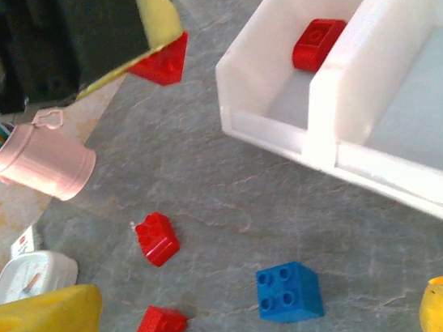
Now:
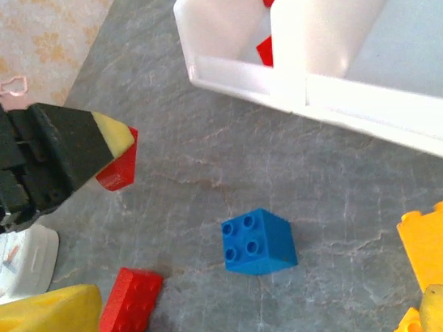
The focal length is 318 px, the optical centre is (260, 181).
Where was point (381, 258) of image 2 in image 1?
[407, 316]
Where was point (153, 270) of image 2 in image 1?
[177, 309]
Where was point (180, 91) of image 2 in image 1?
[209, 136]
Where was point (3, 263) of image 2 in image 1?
[23, 290]
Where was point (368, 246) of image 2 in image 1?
[394, 303]
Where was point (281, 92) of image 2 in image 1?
[315, 154]
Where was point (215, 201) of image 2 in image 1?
[243, 246]
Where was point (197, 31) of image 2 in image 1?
[235, 88]
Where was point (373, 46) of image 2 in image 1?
[398, 116]
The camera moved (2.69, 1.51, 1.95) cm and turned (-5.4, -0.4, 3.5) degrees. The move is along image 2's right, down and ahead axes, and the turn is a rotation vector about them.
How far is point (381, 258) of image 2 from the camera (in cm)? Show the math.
In image 1: (407, 316)
Lens distortion: small
With the camera's turn undone = (407, 316) rotated by (5.4, 0.4, -3.5) degrees = (412, 273)
Parallax in x = 412 - 381 = 31 px
Pixels from centre = 412 - 260 = 152 px
Depth = (focal length * move right - pixels from centre * move ahead) / parallax = (318 * 2.69 - 152 * 1.95) / 31 = (855.42 - 296.4) / 31 = 559.02 / 31 = 18.0 cm
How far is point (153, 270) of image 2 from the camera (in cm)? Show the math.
In image 1: (177, 309)
Lens distortion: small
With the camera's turn undone = (177, 309) rotated by (5.4, 0.4, -3.5) degrees = (189, 280)
Parallax in x = 189 - 153 = 36 px
Pixels from centre = 189 - 260 = -71 px
Depth = (focal length * move right - pixels from centre * move ahead) / parallax = (318 * 2.69 - (-71) * 1.95) / 36 = (855.42 - (-138.45)) / 36 = 993.87 / 36 = 27.6 cm
